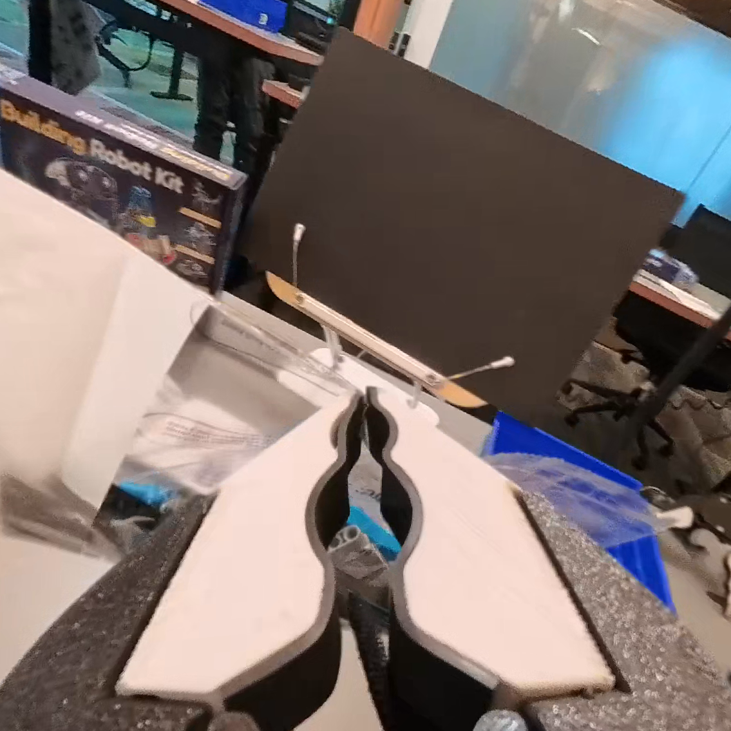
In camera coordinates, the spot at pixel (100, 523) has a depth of 41 centimetres.
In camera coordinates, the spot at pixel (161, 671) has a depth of 6 centimetres.
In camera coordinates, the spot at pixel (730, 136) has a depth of 344 centimetres.
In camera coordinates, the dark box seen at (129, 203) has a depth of 65 centimetres.
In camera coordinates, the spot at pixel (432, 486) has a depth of 9 centimetres.
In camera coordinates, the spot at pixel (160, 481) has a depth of 45 centimetres.
